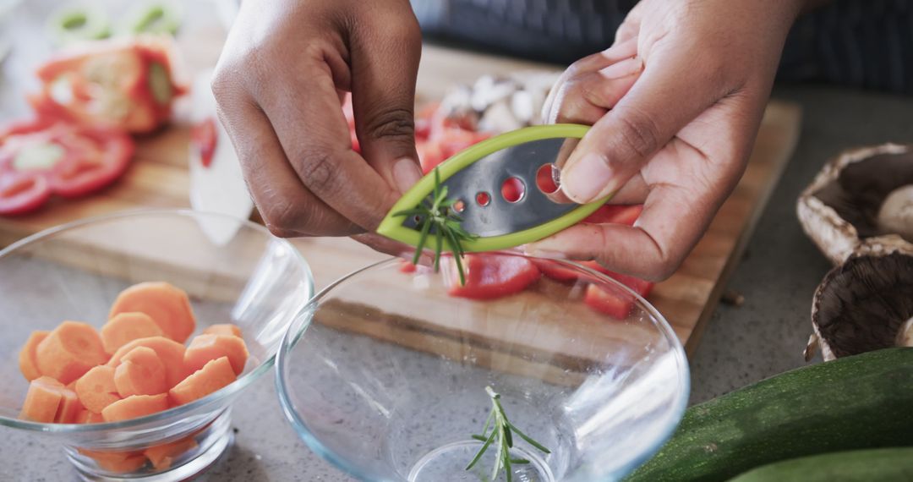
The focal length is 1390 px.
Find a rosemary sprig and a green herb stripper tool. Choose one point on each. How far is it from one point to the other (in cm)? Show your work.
Rosemary sprig: at (440, 226), depth ≈ 57.9 cm
Green herb stripper tool: at (489, 194), depth ≈ 59.5 cm
Difference in the image plane ≈ 2.5 cm
Depth difference = 59.5 - 57.9 = 1.6 cm
Straight-line distance = sqrt(difference in the image plane^2 + depth difference^2) = sqrt(2.5^2 + 1.6^2) = 3.0 cm
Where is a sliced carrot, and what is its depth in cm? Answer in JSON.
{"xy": [159, 308], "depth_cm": 66.2}
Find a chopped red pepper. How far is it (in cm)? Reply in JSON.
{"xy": [110, 84], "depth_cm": 92.2}
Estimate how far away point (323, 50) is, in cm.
60.8
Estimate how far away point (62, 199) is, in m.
0.861
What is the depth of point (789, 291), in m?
0.760
